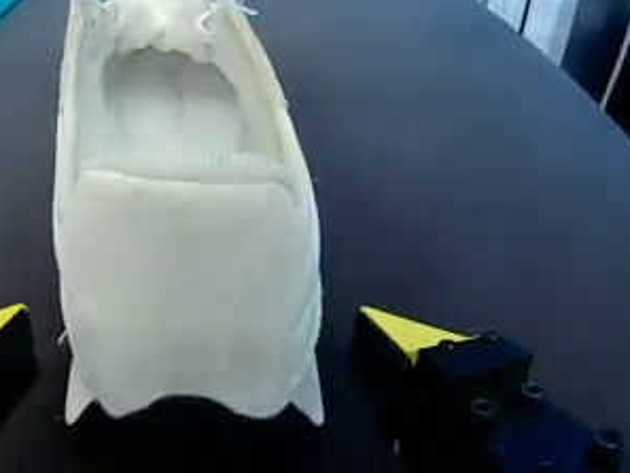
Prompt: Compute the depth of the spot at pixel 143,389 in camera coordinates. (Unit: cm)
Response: 9.1 cm

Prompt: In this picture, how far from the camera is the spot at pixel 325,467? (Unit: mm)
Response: 151 mm

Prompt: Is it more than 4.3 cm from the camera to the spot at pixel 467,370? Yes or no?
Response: yes

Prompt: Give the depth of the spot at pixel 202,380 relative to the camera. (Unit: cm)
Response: 9.4 cm

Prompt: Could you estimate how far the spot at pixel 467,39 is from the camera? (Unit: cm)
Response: 44.6 cm

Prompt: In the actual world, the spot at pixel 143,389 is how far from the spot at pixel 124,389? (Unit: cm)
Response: 0.4 cm

